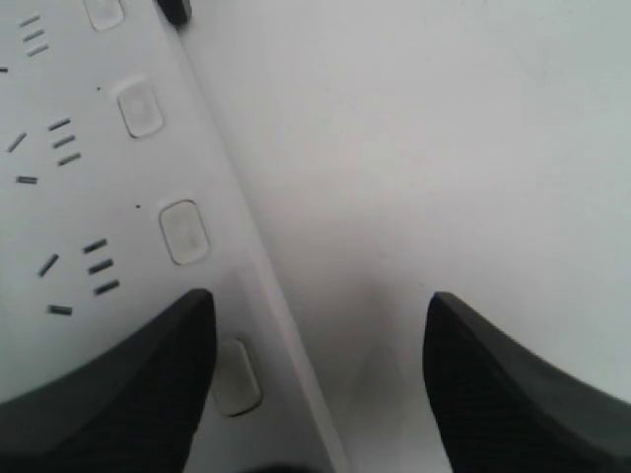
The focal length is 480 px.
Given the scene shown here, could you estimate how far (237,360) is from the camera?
0.406 feet

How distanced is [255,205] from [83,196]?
50mm

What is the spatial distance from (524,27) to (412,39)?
36mm

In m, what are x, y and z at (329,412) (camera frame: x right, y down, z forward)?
(0.004, 0.057, 0.141)

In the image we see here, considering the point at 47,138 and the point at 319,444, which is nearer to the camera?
the point at 319,444

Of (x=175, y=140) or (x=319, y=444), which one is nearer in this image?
(x=319, y=444)

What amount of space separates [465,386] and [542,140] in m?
0.092

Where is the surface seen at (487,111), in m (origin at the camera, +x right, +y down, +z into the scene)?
(0.056, -0.033, 0.157)

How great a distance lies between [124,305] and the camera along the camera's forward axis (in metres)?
0.130

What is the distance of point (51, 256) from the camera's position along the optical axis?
0.443ft

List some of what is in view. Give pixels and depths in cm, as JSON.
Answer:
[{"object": "switch", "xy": [237, 375], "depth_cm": 12.3}]

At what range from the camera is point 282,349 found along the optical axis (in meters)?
0.124

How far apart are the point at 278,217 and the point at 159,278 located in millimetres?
43

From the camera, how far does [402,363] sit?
0.143 m

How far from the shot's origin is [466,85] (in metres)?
0.160

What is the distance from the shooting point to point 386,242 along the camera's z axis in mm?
151

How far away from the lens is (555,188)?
0.150 metres
